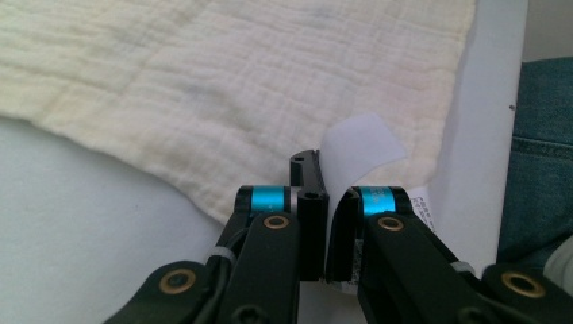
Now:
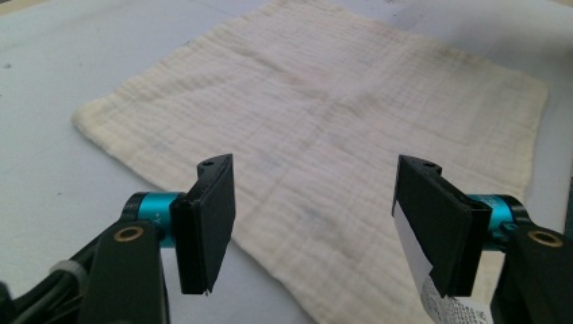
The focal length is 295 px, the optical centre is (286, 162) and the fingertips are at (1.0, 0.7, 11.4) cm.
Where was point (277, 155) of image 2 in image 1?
[140, 32]
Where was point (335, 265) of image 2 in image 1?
[231, 142]
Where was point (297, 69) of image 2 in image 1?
out of view
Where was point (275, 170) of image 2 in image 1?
[138, 52]
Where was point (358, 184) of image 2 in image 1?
[259, 50]
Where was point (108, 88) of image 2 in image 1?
out of view
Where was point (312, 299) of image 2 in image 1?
[199, 186]
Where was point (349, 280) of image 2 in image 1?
[250, 157]
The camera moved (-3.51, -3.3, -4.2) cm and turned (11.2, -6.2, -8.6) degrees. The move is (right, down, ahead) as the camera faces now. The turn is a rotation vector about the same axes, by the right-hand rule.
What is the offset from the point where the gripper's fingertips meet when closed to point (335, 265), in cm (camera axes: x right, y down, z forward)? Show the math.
In image 1: (231, 142)
Lens distortion: small
Without the rotation = (231, 142) rotated by (-11.2, 6.2, 8.6) degrees = (263, 194)
Parallax in x = 263 − 335 = -72 px
Pixels from centre = 263 − 286 = -23 px
Depth = (focal length × move right − pixels from centre × move ahead) ÷ parallax = (295 × (-3.51) − (-23) × (-4.2)) ÷ (-72) = (-1035.45 − 96.6) ÷ (-72) = -1132.05 ÷ (-72) = 15.7 cm
Right of the camera = (x − centre x) × depth ÷ focal length = (335 − 286) × 15.7 ÷ 295 = 2.6 cm
Down from the camera = (y − centre y) × depth ÷ focal length = (265 − 162) × 15.7 ÷ 295 = 5.5 cm
From the fingertips = (right, down, depth) − fingertips = (2.6, 5.5, 15.7) − (1.0, 0.7, 11.4) = (1.6, 4.8, 4.3) cm
If I closed now, would that point be between the fingertips? no
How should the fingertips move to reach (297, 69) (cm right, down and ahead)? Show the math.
In image 1: out of view, so can't triangulate
Depth by eye ≈ 26.9 cm
Right of the camera = (x − centre x) × depth ÷ focal length = (297 − 286) × 26.9 ÷ 295 = 1.0 cm
Down from the camera = (y − centre y) × depth ÷ focal length = (69 − 162) × 26.9 ÷ 295 = -8.5 cm
From the fingertips = (right, down, depth) − fingertips = (1.0, -8.5, 26.9) − (1.0, 0.7, 11.4) = (0.0, -9.2, 15.5) cm
If I closed now, would that point be between the fingertips? no
